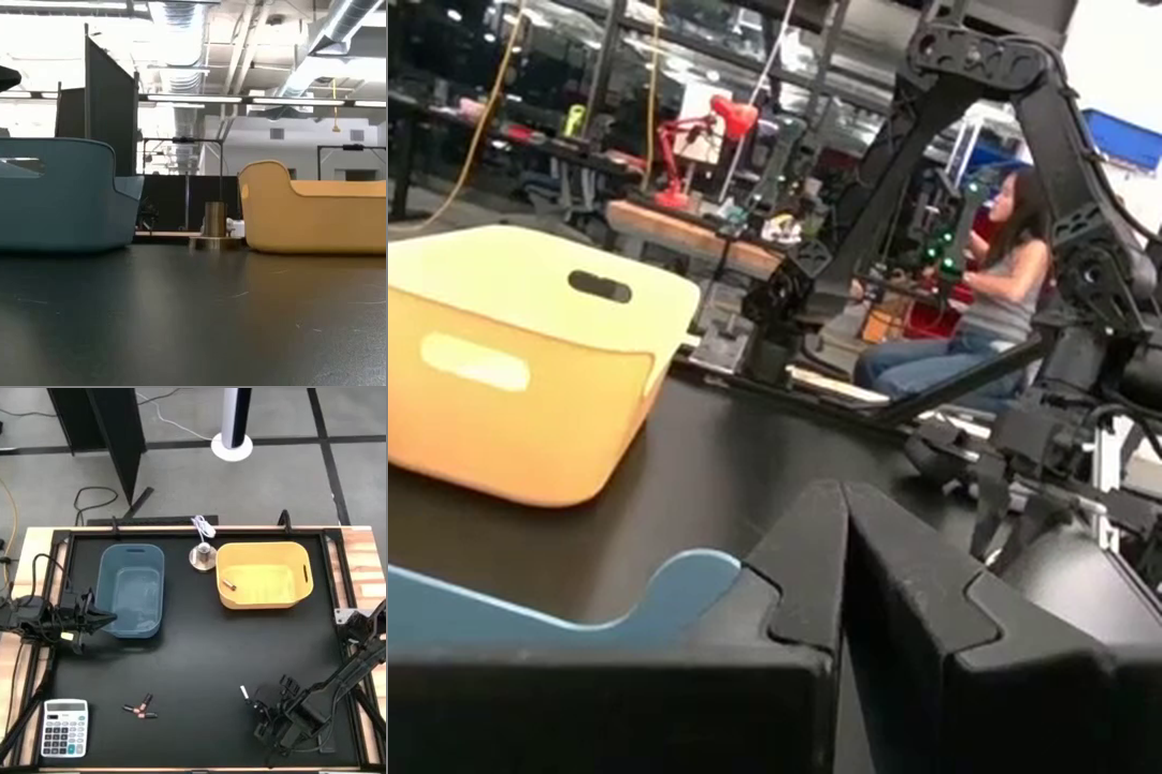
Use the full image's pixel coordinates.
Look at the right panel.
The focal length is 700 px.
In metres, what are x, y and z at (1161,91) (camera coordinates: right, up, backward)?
(2.189, 1.676, -3.941)

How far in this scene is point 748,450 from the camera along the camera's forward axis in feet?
2.390

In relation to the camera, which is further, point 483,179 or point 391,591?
point 483,179

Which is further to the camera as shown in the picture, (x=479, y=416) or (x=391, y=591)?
(x=479, y=416)

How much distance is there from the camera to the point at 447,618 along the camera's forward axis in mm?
259

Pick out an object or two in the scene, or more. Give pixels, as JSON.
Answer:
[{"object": "table", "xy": [778, 491]}]

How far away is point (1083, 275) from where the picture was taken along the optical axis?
0.528 metres

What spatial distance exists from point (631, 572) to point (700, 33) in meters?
4.223

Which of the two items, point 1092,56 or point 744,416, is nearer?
point 744,416

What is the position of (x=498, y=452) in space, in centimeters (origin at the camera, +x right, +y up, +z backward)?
(-18.7, -4.4, -46.9)

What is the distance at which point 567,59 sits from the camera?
14.082 feet

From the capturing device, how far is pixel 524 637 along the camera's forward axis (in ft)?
0.842

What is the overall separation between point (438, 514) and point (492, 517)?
0.034 meters

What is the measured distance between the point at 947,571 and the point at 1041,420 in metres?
0.482

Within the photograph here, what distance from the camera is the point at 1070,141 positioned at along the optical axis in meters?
0.542

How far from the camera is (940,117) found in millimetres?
659

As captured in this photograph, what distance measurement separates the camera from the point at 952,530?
27.48 inches

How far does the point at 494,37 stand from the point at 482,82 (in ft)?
0.926
